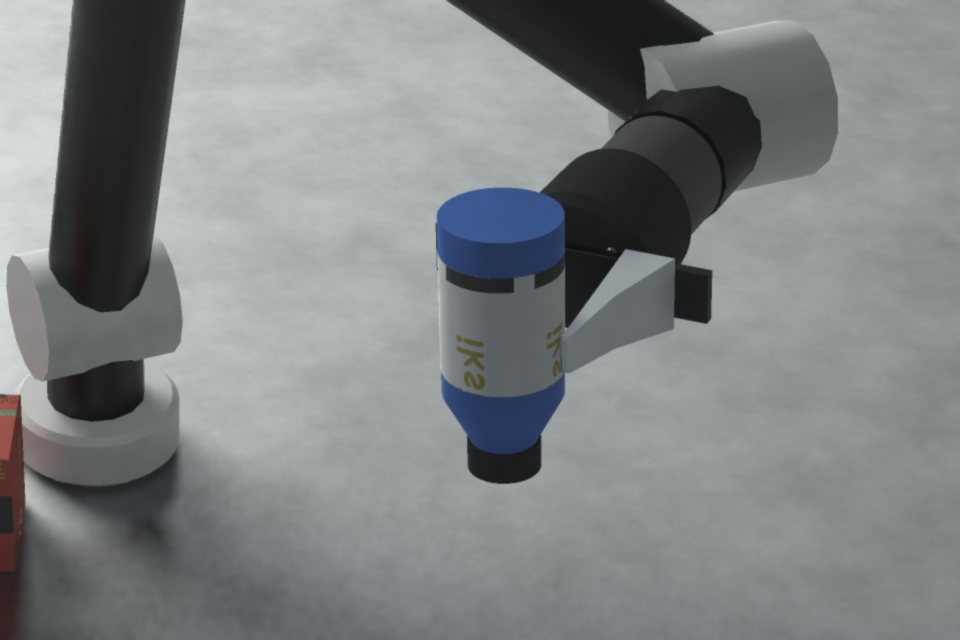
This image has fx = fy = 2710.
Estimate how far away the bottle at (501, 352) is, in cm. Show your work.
Physical size ≈ 11.9 cm
Opposite edges: (501, 187), (501, 483)
Size in the image = 483 − 187 = 296 px
Depth = focal length × physical size / size in the image = 2710 × 11.9 / 296 = 108.9 cm
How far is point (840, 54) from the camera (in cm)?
210.8
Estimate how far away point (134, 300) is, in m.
1.545
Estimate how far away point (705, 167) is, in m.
1.181
